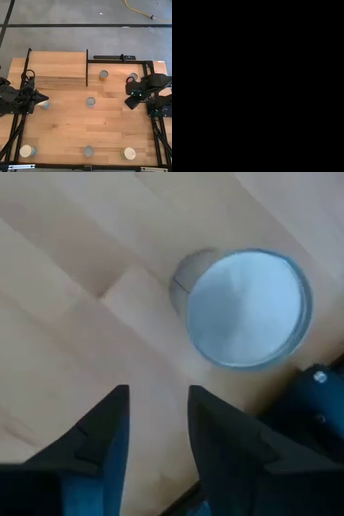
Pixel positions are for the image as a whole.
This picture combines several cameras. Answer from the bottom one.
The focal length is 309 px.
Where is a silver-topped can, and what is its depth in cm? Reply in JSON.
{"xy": [245, 308], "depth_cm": 16.1}
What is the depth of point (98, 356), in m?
0.27
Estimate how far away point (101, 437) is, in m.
0.06
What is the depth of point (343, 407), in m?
0.25
